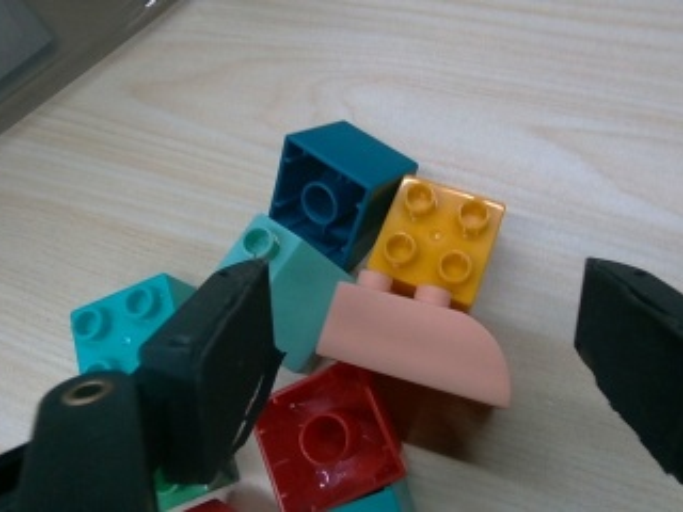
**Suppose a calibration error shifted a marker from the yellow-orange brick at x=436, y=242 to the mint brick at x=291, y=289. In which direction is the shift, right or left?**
left

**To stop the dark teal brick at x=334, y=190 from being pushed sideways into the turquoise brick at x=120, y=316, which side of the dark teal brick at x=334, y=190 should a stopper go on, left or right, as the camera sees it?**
left

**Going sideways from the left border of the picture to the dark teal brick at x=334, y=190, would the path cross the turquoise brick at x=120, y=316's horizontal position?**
yes

